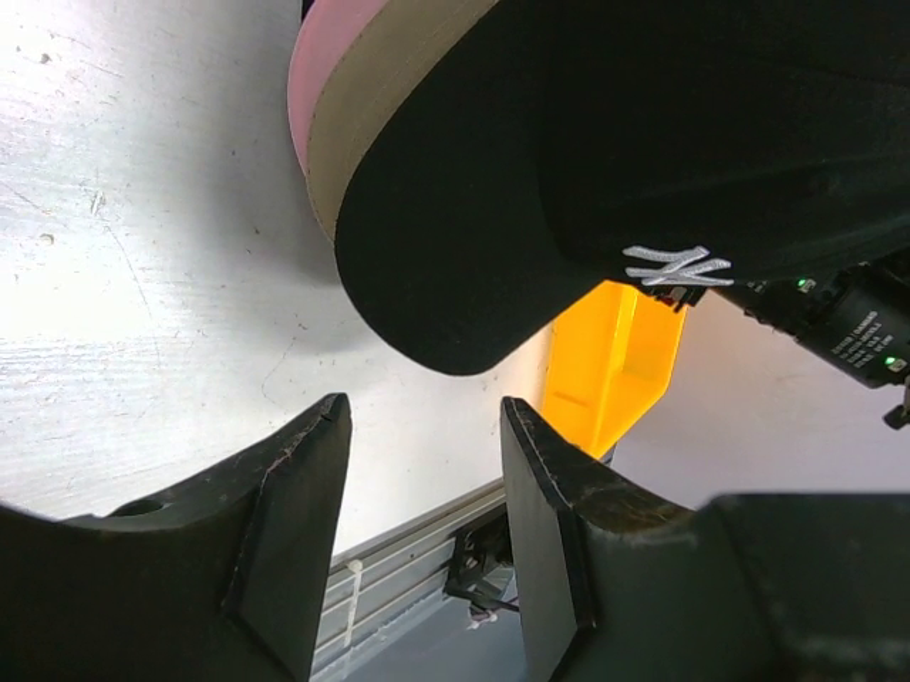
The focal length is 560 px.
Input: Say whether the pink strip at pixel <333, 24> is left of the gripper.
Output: Yes
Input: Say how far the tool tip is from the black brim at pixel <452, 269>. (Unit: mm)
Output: Looks like 70 mm.
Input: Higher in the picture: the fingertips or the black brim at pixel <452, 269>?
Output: In the picture, the black brim at pixel <452, 269> appears higher than the fingertips.
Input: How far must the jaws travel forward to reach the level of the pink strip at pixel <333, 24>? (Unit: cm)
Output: It's 13 cm.
